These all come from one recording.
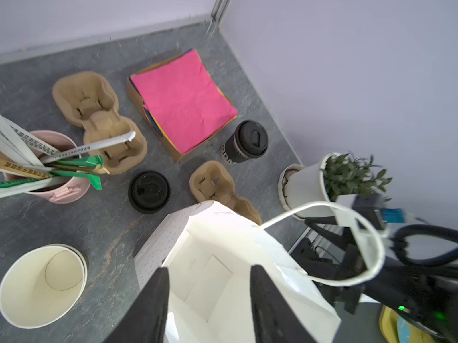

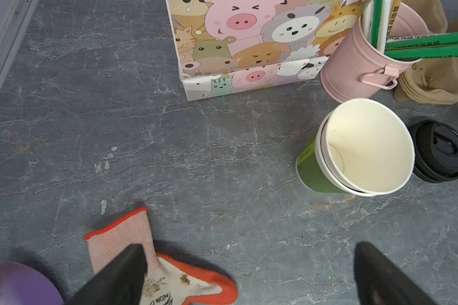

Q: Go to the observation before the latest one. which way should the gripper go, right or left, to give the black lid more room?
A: right
